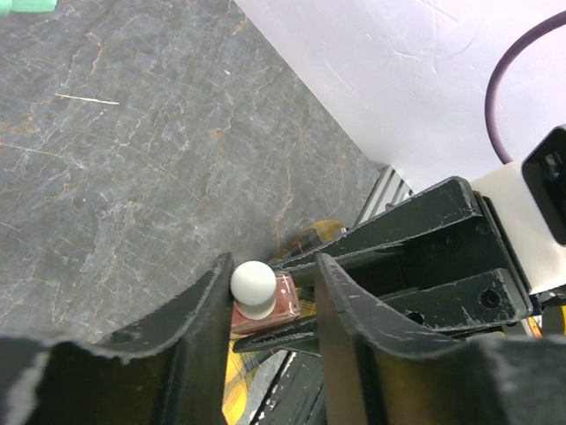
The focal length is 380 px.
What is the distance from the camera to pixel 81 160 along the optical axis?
0.417 meters

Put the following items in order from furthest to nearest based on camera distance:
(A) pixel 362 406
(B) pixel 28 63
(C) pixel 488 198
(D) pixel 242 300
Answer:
(B) pixel 28 63 → (C) pixel 488 198 → (D) pixel 242 300 → (A) pixel 362 406

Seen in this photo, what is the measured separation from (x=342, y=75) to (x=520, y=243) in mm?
620

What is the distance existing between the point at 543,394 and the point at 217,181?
502mm

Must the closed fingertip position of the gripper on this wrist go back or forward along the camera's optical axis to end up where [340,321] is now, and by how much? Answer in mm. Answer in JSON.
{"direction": "back", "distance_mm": 62}

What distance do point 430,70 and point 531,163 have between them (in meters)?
0.553

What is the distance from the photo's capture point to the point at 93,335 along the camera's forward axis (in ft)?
1.189

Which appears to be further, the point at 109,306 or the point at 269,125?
the point at 269,125

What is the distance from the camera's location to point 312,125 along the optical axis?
69.6cm

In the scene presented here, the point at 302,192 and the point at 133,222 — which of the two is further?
the point at 302,192

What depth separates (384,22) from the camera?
0.642m

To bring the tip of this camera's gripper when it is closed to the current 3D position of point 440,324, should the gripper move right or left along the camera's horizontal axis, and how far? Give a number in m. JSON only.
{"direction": "right", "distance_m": 0.071}

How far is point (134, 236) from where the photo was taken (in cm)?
42.2

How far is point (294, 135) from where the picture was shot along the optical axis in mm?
654

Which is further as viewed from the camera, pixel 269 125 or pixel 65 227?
pixel 269 125

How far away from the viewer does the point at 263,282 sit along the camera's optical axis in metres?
0.133

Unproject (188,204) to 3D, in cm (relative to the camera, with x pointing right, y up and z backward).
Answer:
(-11.9, 0.9, -47.9)

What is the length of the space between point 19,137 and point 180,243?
0.651 ft

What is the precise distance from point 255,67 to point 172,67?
16.4 centimetres

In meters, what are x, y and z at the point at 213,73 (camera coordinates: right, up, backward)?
(-0.108, 0.216, -0.591)

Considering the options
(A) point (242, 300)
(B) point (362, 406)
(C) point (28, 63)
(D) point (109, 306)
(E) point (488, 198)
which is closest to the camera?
(B) point (362, 406)

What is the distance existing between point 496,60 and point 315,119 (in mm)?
305

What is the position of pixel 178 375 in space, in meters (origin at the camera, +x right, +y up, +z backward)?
(-0.018, -0.027, -0.064)

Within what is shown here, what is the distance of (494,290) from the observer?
0.518 feet

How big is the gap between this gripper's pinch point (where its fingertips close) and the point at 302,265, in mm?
36

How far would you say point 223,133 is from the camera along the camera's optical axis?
558 mm

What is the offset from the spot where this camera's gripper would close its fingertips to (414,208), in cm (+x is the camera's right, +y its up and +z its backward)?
(6.5, 2.1, -3.2)
